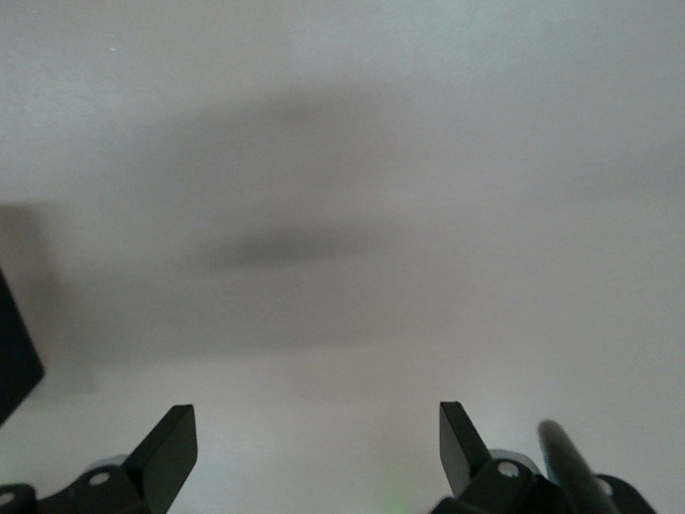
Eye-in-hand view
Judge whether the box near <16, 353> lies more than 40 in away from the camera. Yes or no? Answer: No
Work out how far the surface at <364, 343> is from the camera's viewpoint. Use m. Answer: 0.460 m
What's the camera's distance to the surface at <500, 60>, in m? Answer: 0.333 m
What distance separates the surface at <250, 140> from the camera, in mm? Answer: 376 mm
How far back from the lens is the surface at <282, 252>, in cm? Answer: 42.1 cm
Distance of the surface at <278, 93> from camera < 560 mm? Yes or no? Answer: Yes
